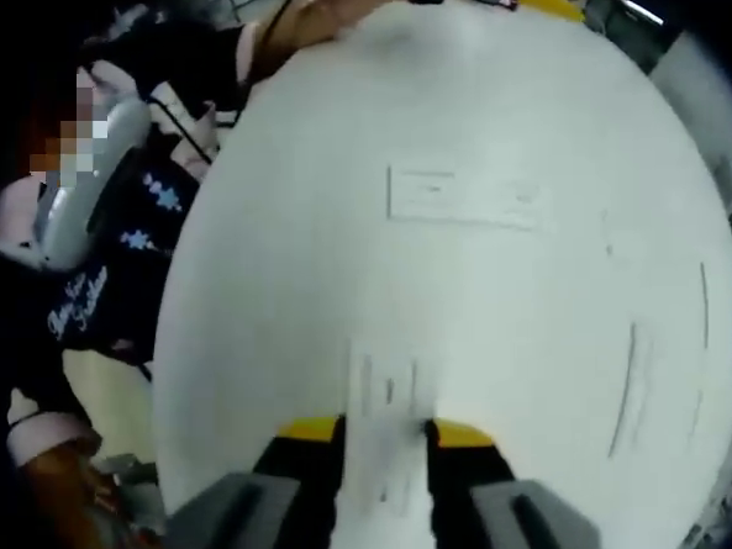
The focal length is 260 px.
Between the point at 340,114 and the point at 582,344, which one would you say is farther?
the point at 340,114

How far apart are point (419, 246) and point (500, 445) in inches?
4.92

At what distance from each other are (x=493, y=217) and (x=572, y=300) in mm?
74

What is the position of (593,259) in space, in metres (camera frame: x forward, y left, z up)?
(0.129, -0.157, 0.014)

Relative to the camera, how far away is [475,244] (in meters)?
0.14

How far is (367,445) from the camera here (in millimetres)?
110

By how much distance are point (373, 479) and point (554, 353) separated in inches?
4.98

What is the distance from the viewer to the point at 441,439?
8.0 centimetres

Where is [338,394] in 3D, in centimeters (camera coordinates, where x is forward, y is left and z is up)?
(12.3, 1.5, -6.2)

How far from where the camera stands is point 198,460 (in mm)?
116

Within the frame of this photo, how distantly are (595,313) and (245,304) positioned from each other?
224 mm

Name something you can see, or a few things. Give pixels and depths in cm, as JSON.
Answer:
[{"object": "cover", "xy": [386, 445], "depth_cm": 10.7}, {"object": "holder", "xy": [465, 199], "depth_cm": 14.6}]

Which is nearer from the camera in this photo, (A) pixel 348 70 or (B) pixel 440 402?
(B) pixel 440 402

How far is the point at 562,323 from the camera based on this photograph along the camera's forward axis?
0.398 feet

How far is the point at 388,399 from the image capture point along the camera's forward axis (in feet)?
0.39

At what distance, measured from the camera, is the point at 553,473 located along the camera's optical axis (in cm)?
9.5

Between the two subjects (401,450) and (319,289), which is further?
(319,289)

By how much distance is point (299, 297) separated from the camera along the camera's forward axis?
13.8cm
